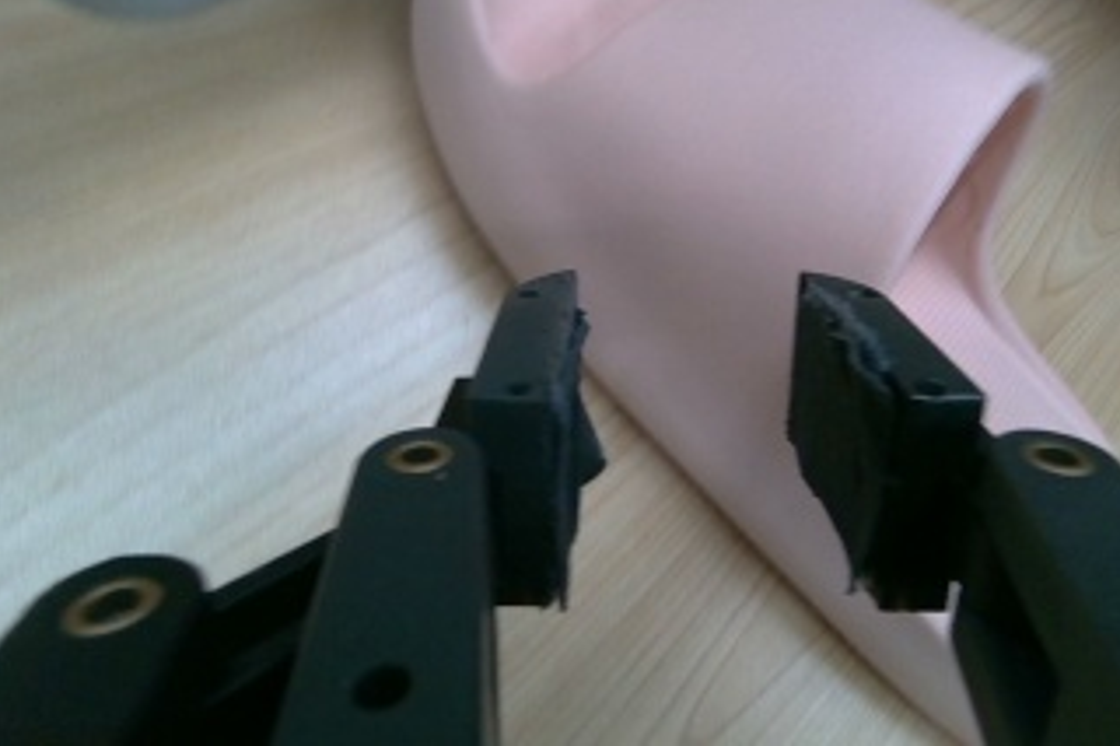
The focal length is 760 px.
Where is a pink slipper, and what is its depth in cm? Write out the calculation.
Pixel: (722, 124)
Edges: (623, 405), (999, 44)
Size in the image = √((999 − 623)² + (405 − 44)²) = 521 px
Actual size ≈ 10.5 cm
Distance = focal length × actual size / size in the image = 760 × 10.5 / 521 = 15.3 cm
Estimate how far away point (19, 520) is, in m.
0.129
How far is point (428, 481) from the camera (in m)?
0.070
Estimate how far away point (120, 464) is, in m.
0.137
